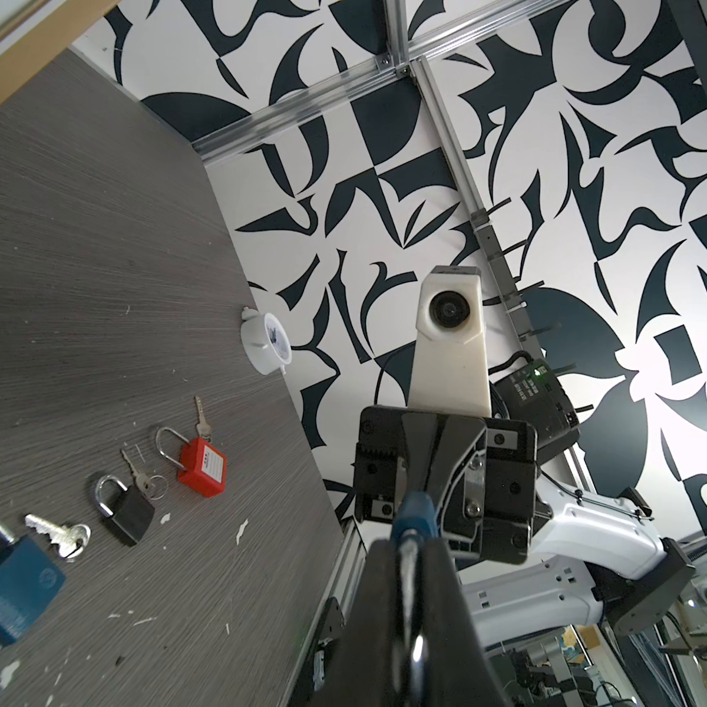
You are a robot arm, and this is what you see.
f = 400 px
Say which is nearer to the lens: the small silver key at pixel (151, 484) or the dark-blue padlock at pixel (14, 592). I'd say the dark-blue padlock.
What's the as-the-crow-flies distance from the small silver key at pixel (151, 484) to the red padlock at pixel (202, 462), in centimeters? approx 4.8 centimeters
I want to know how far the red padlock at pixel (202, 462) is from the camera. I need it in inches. It's 15.0 inches away.
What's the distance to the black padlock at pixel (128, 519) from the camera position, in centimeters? 29.4 centimeters, roughly.
